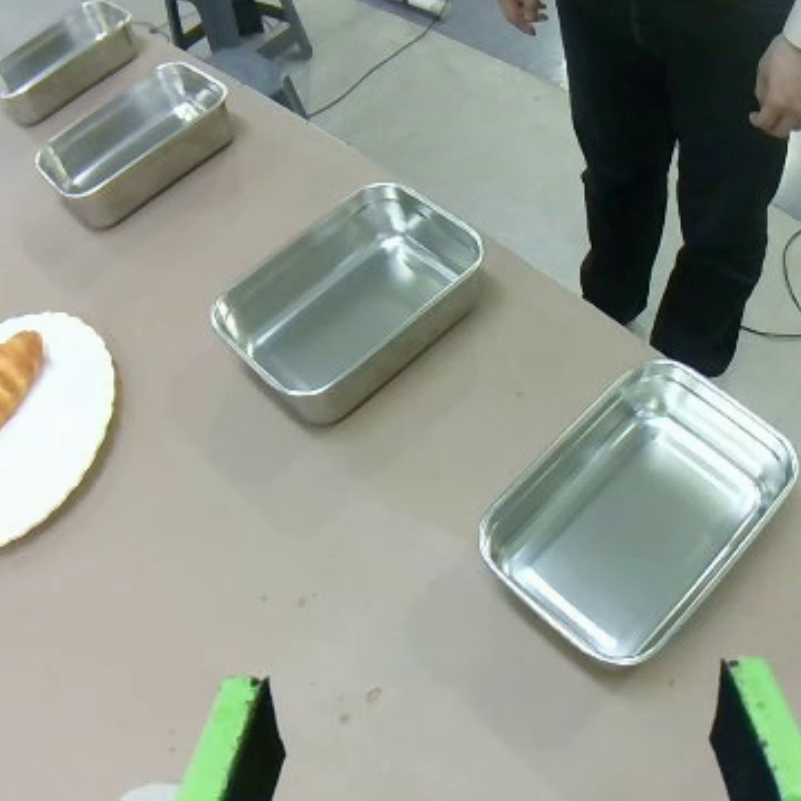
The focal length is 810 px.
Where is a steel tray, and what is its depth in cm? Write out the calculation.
Position in the image: (654, 494)
Edges: (544, 620), (724, 396)
Apparent span = sqrt((724 - 544)^2 + (620 - 396)^2) = 287 px
True span ≈ 18.3 cm
Depth = focal length * true span / apparent span = 810 * 18.3 / 287 = 51.6 cm
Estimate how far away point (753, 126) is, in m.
0.919
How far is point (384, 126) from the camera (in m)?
2.102
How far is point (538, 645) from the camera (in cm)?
48.9
